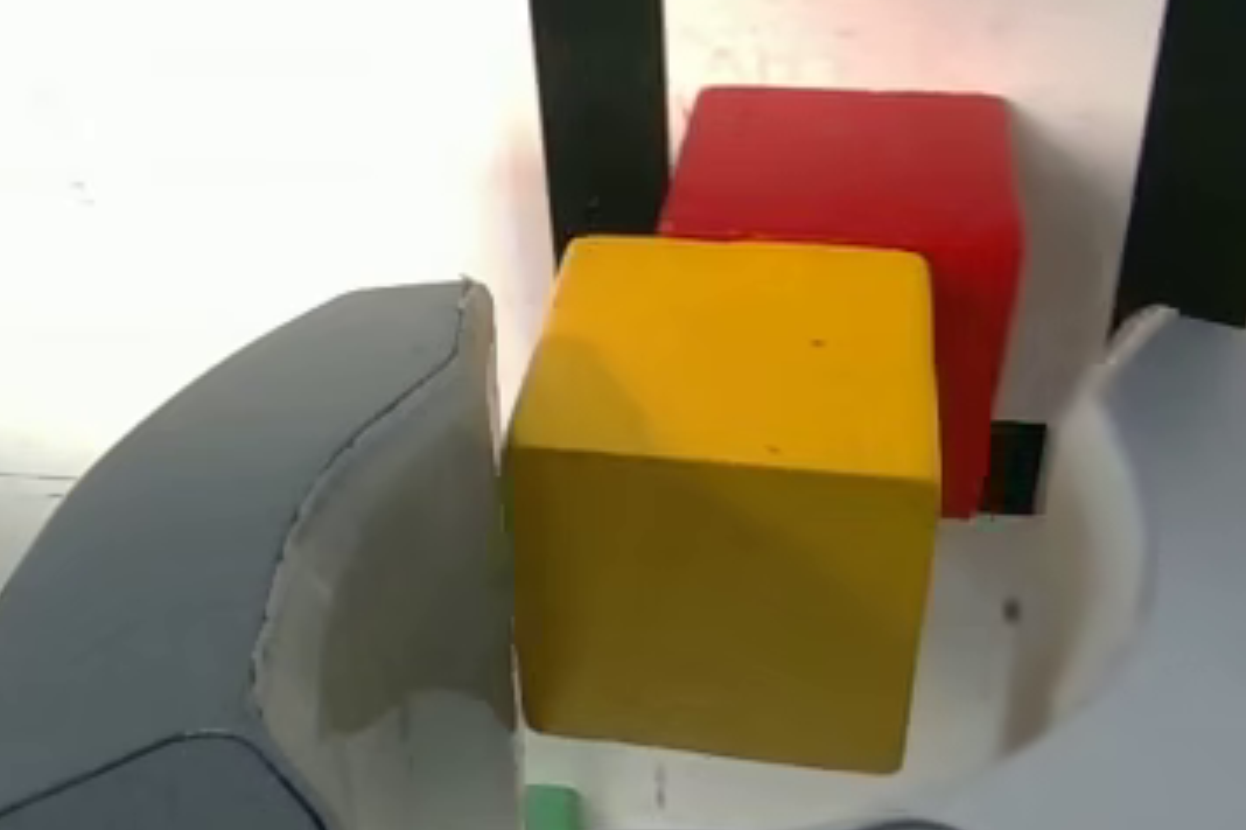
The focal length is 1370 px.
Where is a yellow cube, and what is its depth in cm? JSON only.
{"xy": [722, 436], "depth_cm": 11.6}
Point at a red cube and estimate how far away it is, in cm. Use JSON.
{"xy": [810, 166], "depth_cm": 16.4}
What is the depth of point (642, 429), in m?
0.118
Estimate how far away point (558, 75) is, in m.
0.188
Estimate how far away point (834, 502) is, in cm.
11.2
